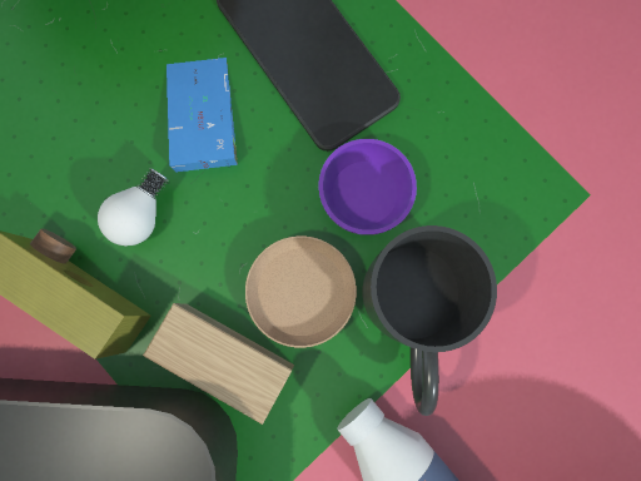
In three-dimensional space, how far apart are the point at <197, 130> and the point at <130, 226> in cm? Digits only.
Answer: 8.7
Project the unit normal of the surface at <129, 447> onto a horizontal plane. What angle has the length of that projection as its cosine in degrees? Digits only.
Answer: 90
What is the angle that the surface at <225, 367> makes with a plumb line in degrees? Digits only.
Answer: 90
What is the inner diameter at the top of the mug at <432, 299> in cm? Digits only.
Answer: 6.9
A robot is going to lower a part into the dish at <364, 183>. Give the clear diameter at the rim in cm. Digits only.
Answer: 6.3
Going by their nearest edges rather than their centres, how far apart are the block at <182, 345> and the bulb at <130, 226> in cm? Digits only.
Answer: 5.2
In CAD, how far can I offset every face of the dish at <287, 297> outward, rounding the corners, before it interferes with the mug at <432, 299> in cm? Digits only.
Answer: 0.5
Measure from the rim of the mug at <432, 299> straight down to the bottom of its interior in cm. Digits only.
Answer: 6.9
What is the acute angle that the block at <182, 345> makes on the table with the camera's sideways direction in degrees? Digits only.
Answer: 29
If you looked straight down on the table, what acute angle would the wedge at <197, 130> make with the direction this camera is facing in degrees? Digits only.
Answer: 10
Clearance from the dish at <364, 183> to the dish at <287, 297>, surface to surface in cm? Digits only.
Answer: 1.4
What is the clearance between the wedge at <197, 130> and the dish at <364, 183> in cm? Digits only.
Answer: 6.4
